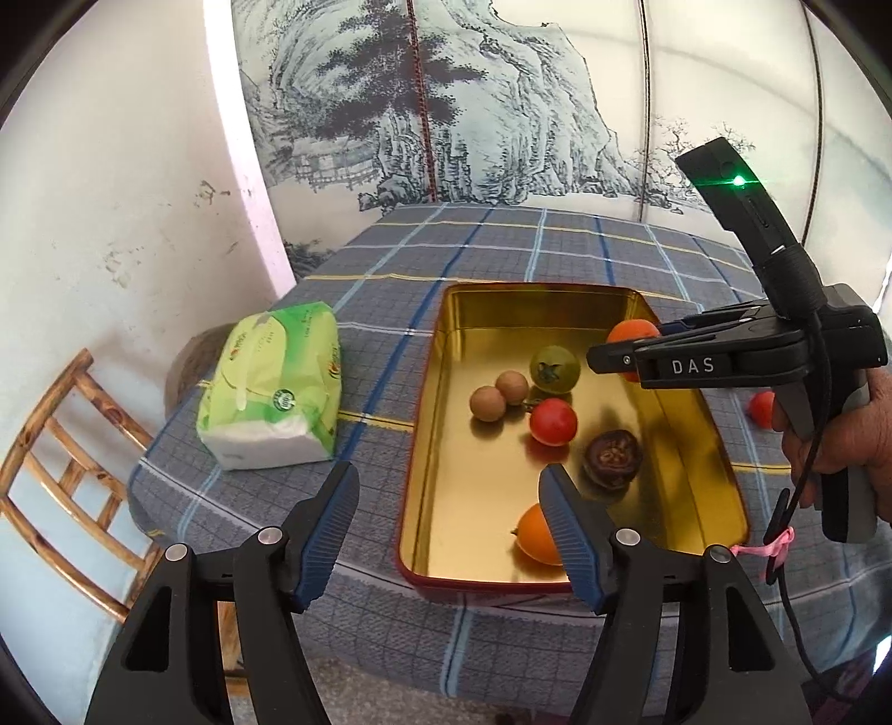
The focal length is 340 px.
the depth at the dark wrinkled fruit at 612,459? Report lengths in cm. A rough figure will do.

18 cm

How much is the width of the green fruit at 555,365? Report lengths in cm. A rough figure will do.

4 cm

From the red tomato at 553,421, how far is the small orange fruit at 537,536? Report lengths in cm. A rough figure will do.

8 cm

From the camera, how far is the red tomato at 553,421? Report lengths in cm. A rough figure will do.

20 cm

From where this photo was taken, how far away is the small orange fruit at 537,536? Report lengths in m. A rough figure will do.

0.15 m

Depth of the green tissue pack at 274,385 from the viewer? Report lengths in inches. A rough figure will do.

8 in

